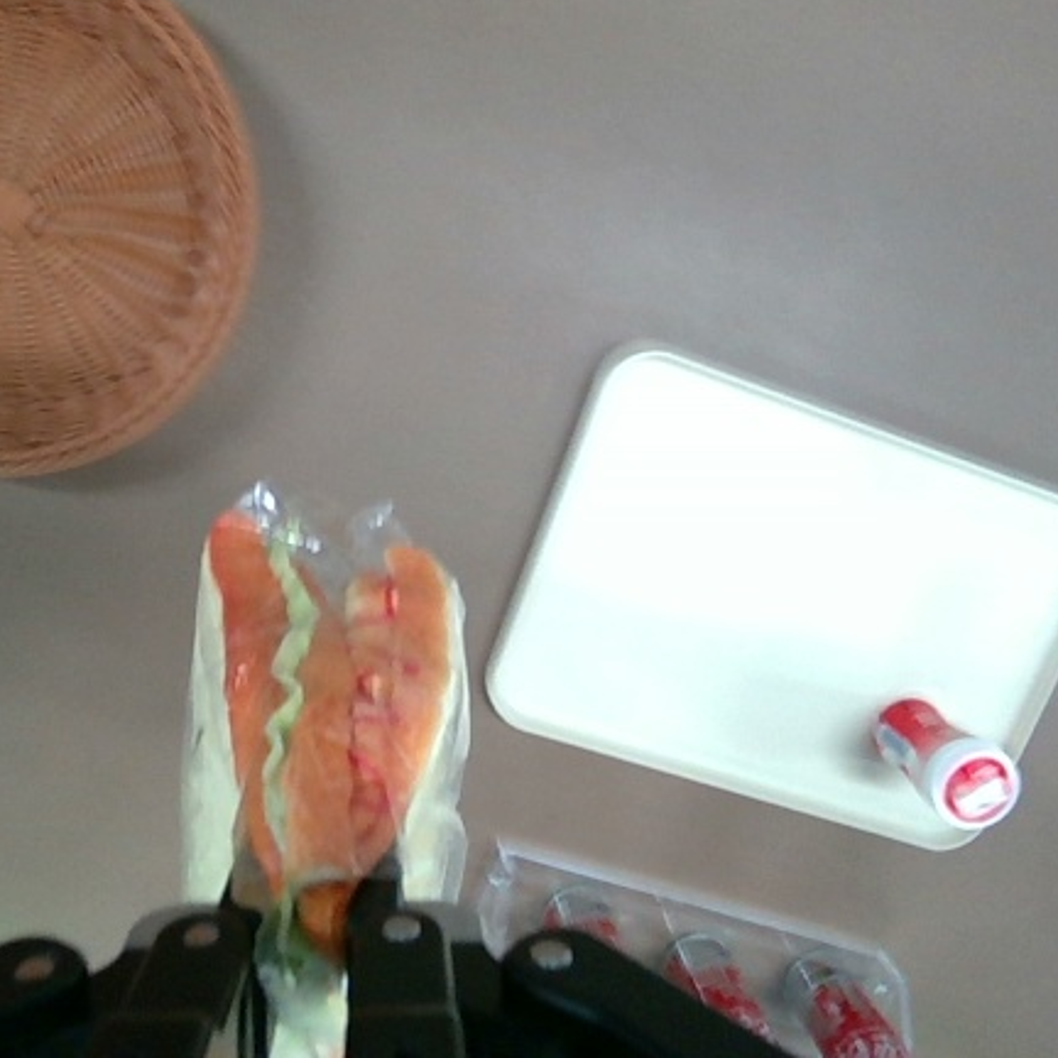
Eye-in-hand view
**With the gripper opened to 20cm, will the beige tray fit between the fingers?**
nope

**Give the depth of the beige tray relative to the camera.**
around 63.2cm

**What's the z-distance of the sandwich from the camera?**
around 15.6cm

